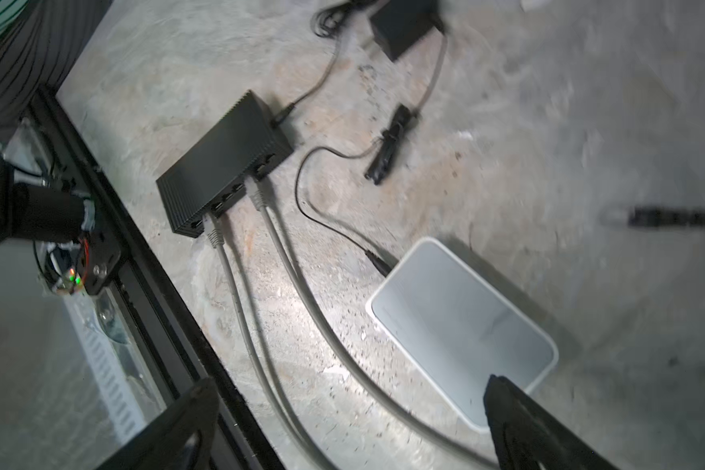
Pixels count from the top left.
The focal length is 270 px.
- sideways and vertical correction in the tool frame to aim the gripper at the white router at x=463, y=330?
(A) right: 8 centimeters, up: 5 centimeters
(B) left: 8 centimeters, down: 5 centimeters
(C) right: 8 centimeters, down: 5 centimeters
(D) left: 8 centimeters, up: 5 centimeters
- (C)
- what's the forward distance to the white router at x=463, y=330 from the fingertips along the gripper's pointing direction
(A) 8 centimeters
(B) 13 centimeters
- (A)
